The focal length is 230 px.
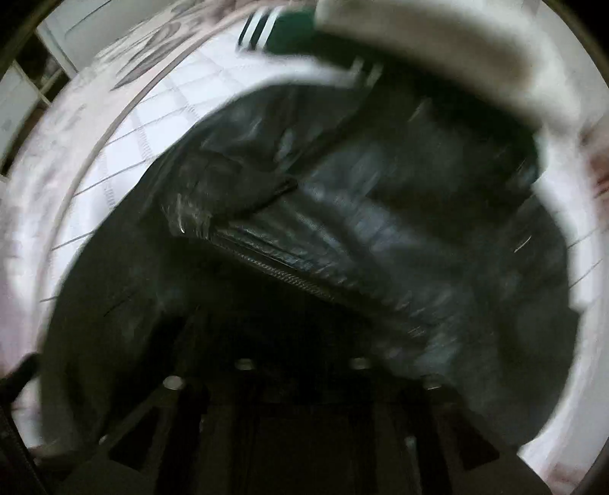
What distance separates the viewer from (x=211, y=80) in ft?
0.87

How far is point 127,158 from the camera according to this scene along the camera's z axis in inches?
9.36

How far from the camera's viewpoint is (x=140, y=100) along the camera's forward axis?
0.26m

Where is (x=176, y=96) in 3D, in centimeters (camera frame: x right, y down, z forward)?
(-19.2, -25.4, 26.1)

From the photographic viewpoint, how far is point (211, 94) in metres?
0.26

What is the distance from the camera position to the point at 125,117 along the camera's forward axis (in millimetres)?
255

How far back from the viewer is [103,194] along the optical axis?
23.0cm

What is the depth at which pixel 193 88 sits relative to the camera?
0.26 metres

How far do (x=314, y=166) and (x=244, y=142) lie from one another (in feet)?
0.22

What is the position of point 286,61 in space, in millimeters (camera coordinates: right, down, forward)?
(-21, -297, 256)

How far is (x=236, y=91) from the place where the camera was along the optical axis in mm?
250

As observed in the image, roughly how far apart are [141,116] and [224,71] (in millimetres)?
150

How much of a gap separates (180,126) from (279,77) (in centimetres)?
15.2
